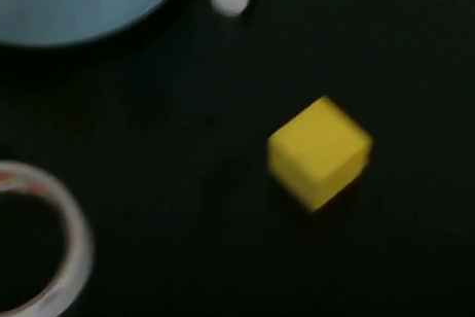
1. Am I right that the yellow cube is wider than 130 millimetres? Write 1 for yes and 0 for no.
0
